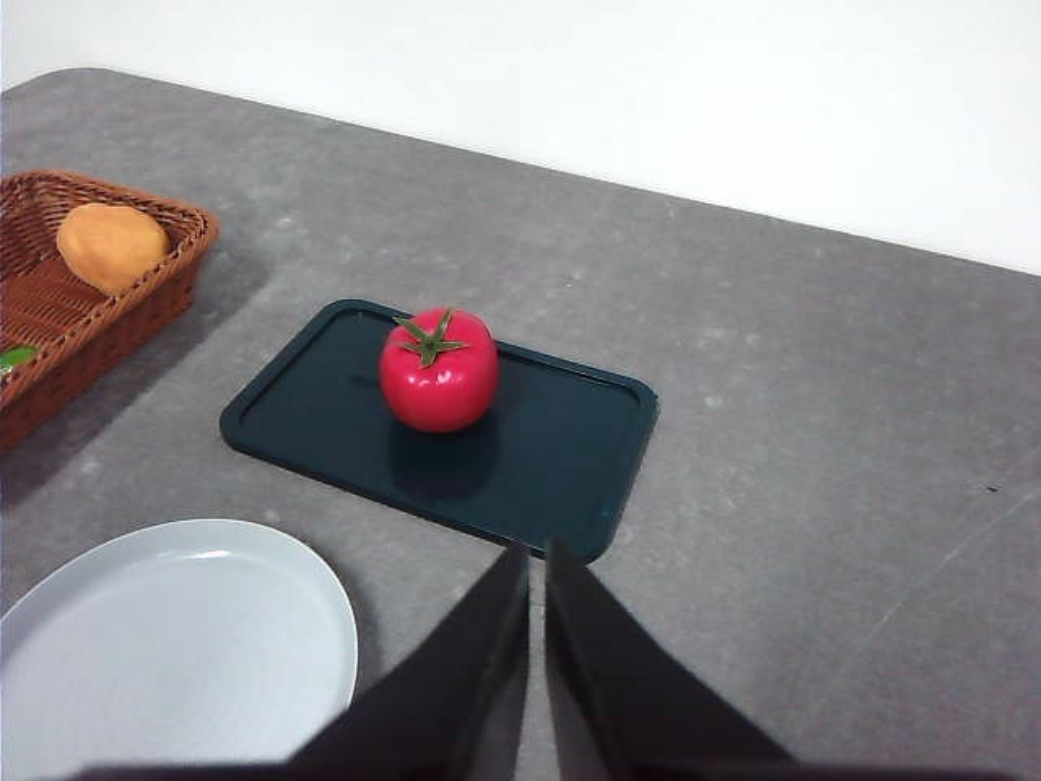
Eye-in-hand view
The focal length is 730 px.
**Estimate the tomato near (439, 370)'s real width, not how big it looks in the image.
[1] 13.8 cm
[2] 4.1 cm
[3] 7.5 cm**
3

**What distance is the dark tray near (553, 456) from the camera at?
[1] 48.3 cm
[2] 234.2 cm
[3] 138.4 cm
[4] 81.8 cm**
1

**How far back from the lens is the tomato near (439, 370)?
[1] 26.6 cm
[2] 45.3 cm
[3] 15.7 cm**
2

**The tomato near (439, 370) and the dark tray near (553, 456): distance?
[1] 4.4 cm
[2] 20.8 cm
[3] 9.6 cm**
3

